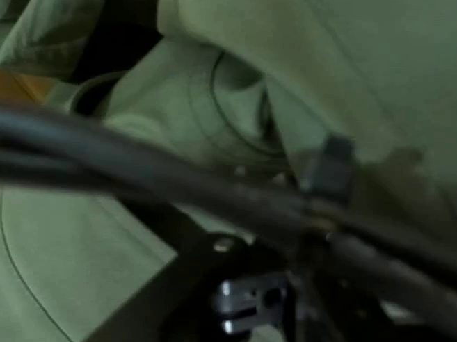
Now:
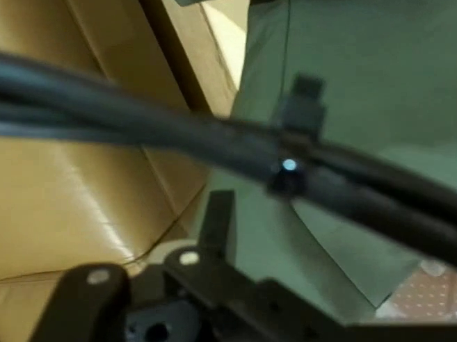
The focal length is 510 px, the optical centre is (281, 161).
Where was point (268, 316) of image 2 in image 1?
on the gripper
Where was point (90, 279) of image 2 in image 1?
on the gripper
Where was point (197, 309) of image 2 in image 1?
on the gripper
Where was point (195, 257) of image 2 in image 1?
on the gripper
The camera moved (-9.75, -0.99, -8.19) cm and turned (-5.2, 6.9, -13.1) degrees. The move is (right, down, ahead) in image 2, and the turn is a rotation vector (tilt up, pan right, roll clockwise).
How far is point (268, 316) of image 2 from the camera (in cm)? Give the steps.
In image 1: it moves with the camera, so can't triangulate
Depth: about 8.9 cm
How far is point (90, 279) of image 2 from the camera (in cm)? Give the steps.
In image 1: it moves with the camera, so can't triangulate
Depth: about 10.5 cm
